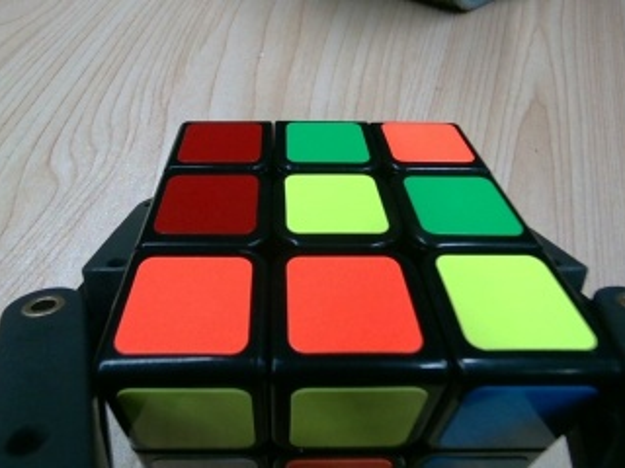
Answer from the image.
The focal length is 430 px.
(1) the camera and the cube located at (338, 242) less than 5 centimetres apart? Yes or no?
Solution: no
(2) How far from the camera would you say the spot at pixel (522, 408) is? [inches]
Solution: ~2.6 inches
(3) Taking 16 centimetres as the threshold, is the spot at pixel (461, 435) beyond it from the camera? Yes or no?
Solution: no
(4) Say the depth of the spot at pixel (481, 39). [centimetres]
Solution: ~19.5 centimetres
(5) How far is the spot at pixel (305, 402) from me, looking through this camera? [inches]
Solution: ~2.4 inches
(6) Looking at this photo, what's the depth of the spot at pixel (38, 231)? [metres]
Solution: ~0.126 metres
